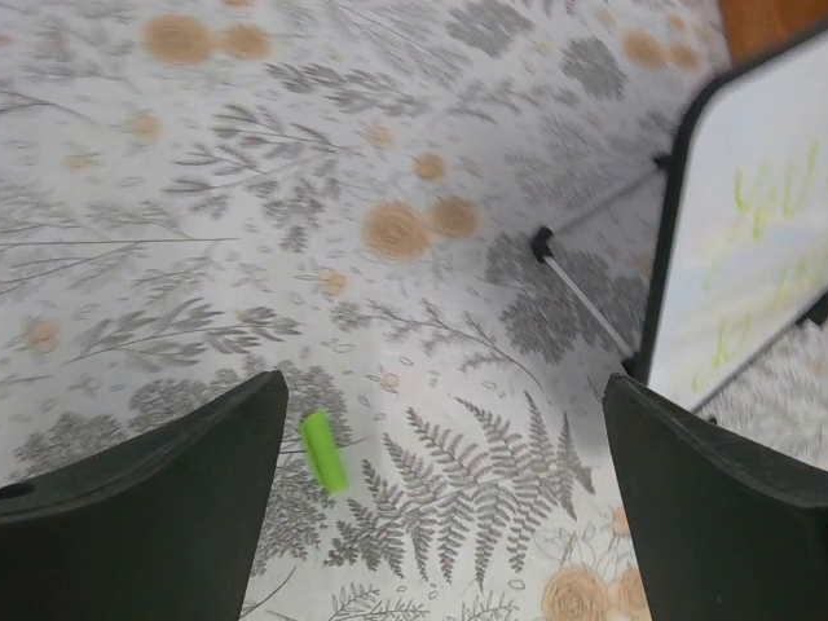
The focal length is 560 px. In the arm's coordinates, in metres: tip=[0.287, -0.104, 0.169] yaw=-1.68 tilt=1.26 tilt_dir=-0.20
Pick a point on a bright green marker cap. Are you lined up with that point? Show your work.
Bright green marker cap: at (317, 436)
Going straight down, the gripper lands at: (366, 460)
Error right in the picture ~ -0.027 m
Error up in the picture ~ 0.009 m
Picture right, in the arm's axes = (cos(yaw), sin(yaw)) = (cos(-1.68), sin(-1.68)) = (-0.109, -0.994)
Picture up, in the arm's axes = (-sin(yaw), cos(yaw)) = (0.994, -0.109)
Move = error right * picture right + error up * picture up = -0.027 * (-0.109, -0.994) + 0.009 * (0.994, -0.109) = (0.012, 0.026) m
New position = tip + move = (0.287, -0.104) + (0.012, 0.026) = (0.299, -0.078) m
Length of the move = sqrt(0.012**2 + 0.026**2) = 0.029 m
Lined up (within 0.02 m)? 0.029 >= 0.02, so no
